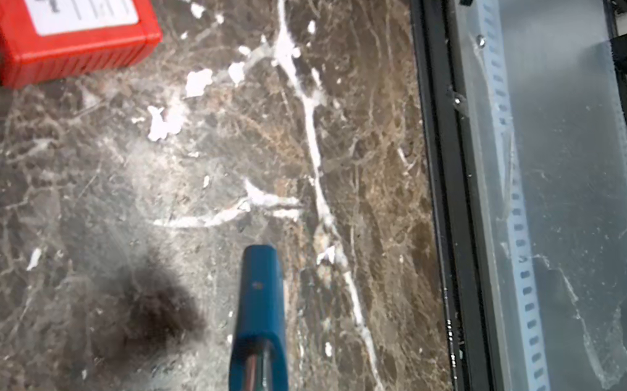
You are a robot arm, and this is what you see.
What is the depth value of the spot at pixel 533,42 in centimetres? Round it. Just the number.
43
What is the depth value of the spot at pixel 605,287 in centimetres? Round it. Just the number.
47
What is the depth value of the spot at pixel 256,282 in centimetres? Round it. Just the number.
11
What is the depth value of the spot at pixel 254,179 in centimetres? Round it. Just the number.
17
